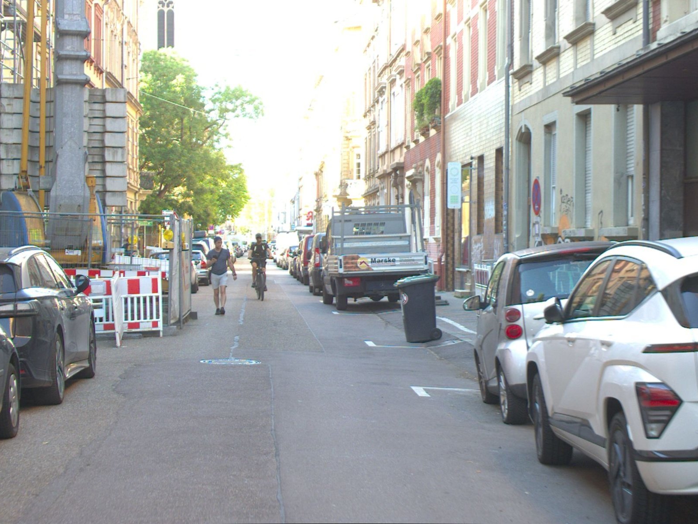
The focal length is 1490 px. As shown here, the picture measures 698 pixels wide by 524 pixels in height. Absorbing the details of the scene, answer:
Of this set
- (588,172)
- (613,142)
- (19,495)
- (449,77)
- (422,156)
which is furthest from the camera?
(422,156)

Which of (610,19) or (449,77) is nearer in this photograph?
(610,19)

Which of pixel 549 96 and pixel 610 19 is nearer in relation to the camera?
pixel 610 19

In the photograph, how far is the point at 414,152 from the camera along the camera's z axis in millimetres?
60141

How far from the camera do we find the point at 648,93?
19.8 metres

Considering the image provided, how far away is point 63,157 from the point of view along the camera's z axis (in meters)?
28.9

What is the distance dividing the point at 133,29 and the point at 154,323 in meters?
44.3

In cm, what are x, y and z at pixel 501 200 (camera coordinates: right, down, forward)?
(377, -152, 3703)

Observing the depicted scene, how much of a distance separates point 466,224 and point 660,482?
3760cm

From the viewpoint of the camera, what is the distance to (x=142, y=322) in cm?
2456

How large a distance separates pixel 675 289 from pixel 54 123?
2244 cm

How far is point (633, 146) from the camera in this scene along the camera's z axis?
2379 cm

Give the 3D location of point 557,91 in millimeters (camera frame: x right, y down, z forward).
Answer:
(4151, -3369, 29724)

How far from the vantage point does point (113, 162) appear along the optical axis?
2889 centimetres

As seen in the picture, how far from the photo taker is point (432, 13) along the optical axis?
53.9m

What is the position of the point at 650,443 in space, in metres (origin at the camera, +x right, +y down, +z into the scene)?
(1.54, 0.92, 7.66)

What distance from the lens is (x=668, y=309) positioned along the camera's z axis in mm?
7934

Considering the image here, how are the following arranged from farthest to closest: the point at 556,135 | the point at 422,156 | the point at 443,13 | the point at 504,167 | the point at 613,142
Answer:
the point at 422,156, the point at 443,13, the point at 504,167, the point at 556,135, the point at 613,142

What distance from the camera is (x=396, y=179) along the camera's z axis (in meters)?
65.4

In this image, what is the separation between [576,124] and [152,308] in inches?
347

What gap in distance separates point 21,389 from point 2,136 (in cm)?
1726

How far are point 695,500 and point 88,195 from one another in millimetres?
20016
